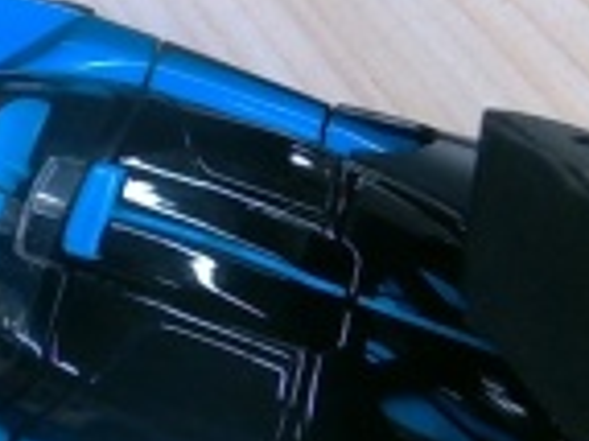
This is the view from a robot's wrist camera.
Find the distance between the blue-and-black toy car at (133, 261) and the camera. Answer in millimeters. Digits only.
Answer: 101
How far is the point at (18, 311) from me, looking through this camera? Answer in millimeters. Digits only.
Answer: 98
From this vantage point, how far off is the point at (109, 319)? Answer in millimeters. Digits only.
Answer: 99
I'd like the distance from the camera to the point at (100, 410). Answer in millimeters. Digits only.
Answer: 97
What distance separates the point at (100, 410) from the blue-and-black toy car at (133, 261)? Answer in millimeters. Digits only.
Answer: 16
Let me know the depth of the point at (84, 430). Answer in millimeters. Digits only.
Answer: 97
